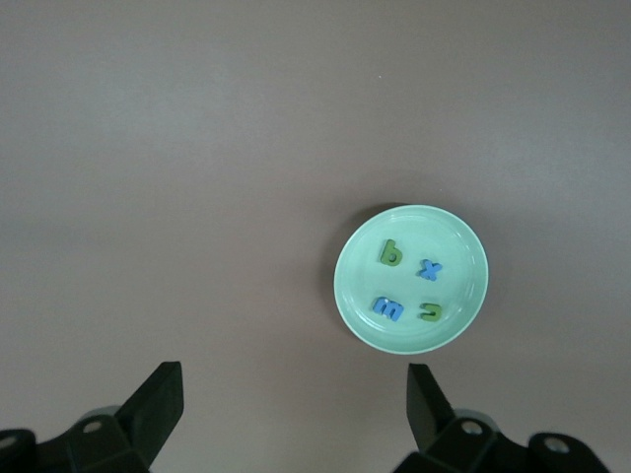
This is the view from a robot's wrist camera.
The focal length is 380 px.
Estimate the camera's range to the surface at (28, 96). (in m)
about 0.452 m
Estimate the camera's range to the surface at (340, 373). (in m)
about 0.544 m
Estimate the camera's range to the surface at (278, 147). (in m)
about 0.476 m
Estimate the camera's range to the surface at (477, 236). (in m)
about 0.509 m
